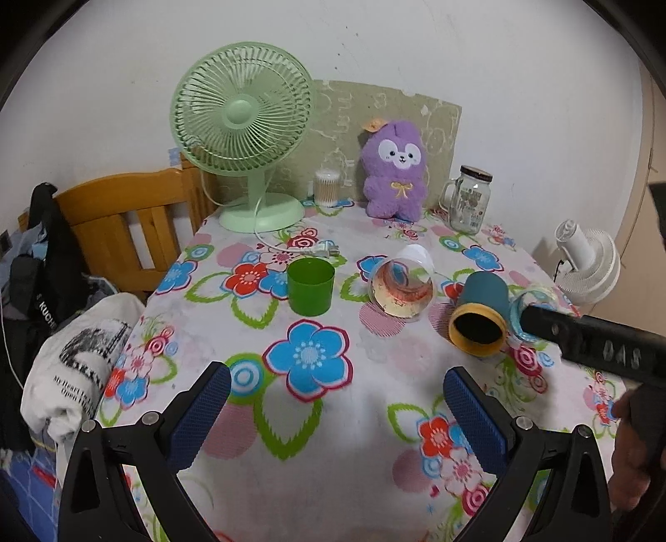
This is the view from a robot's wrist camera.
Would the green cup at pixel <308, 275> lead if the green cup at pixel <308, 275> and the purple plush toy at pixel <391, 156> got reeled in toward the camera together? yes
If someone meant to list the green fan at pixel <241, 106> and the purple plush toy at pixel <391, 156> from right to left but mistakenly went left to right, which would they name first, the purple plush toy at pixel <391, 156> or the green fan at pixel <241, 106>? the green fan
Ranking the objects by how close they appear to the image's bottom edge, closest first, does the green fan at pixel <241, 106> rank above the green cup at pixel <308, 275>? no
Which direction, right or left, is a sideways-moving arm going if it passes over the purple plush toy at pixel <391, 156> before the green fan at pixel <241, 106>? left
Stretching a string straight from the camera to each, which of the green fan at pixel <241, 106> or the purple plush toy at pixel <391, 156> needs less string? the green fan
